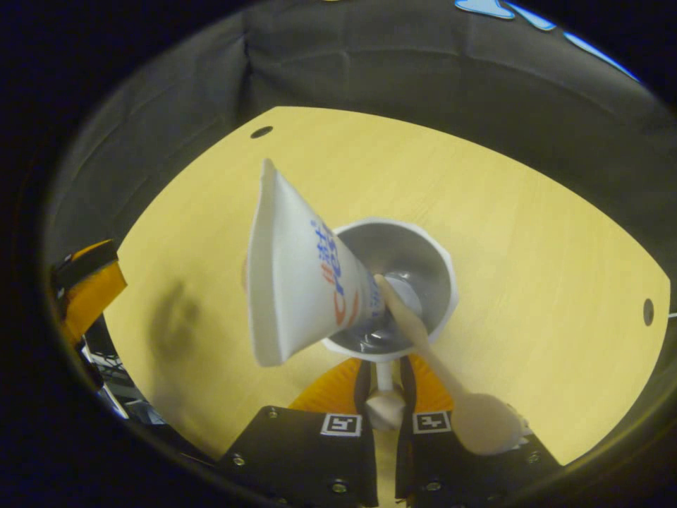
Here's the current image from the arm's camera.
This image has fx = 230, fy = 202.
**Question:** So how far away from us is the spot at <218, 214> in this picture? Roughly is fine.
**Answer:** 11 inches

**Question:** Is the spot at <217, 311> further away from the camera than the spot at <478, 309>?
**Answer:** yep

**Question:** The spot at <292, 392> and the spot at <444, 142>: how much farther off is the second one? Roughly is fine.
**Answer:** 5 inches

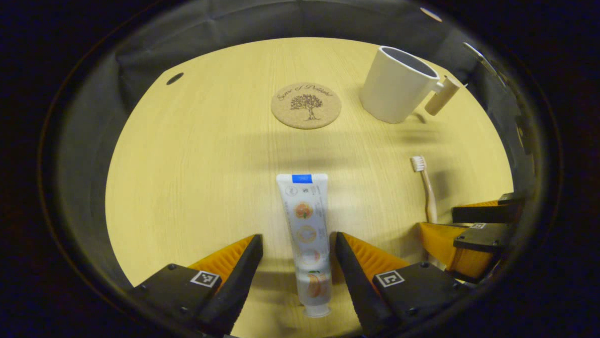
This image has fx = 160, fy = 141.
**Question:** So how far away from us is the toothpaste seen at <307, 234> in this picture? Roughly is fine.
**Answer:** 5 inches

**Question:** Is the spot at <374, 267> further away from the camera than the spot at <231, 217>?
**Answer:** nope

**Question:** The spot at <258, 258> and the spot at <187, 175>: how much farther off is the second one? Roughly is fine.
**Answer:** 2 inches

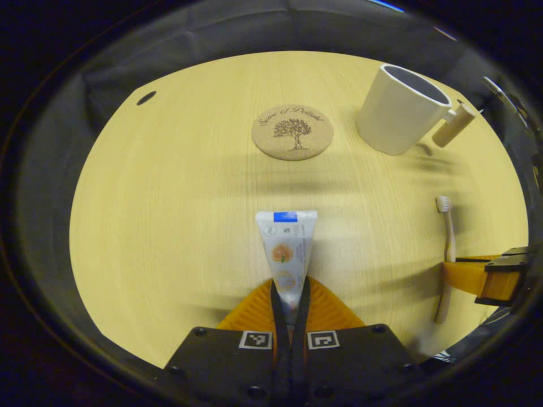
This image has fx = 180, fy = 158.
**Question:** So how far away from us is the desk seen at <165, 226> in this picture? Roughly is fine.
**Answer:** 7 inches

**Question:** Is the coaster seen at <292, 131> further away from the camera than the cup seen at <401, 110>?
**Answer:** yep

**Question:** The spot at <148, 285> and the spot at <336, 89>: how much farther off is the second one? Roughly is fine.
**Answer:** 3 inches

